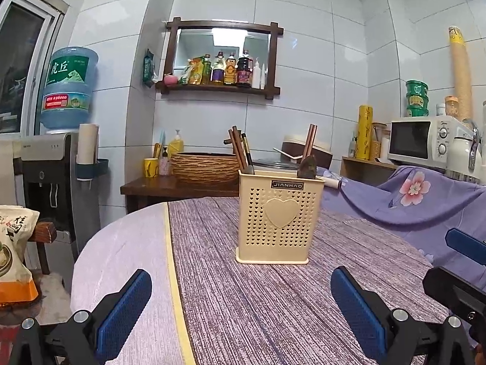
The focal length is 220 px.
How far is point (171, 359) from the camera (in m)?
0.17
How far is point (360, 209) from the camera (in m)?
0.85
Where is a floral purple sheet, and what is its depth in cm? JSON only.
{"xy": [418, 204], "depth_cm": 67.7}
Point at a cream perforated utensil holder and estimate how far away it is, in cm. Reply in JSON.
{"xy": [279, 204], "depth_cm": 35.2}
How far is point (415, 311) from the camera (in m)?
0.23
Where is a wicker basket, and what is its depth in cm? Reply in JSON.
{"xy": [206, 168], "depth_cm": 96.5}
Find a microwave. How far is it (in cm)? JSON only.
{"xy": [420, 140], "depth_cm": 78.8}
